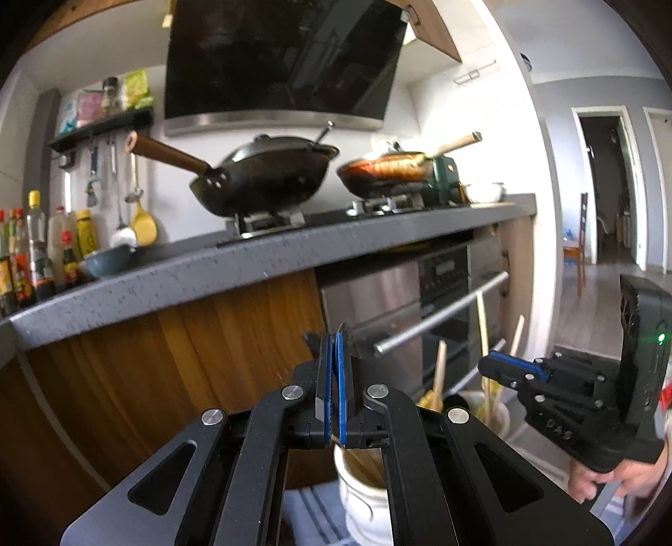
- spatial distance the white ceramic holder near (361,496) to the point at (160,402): 27.8 cm.
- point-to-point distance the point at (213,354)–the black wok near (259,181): 33.4 cm.
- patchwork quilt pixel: Not in view.
